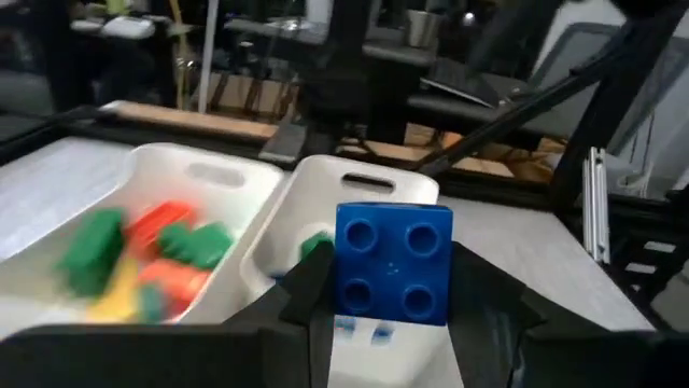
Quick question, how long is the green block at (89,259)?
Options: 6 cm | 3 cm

6 cm

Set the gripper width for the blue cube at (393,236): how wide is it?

3 cm.

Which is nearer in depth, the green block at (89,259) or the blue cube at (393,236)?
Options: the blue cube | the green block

the blue cube

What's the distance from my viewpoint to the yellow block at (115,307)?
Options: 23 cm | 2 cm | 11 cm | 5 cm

23 cm

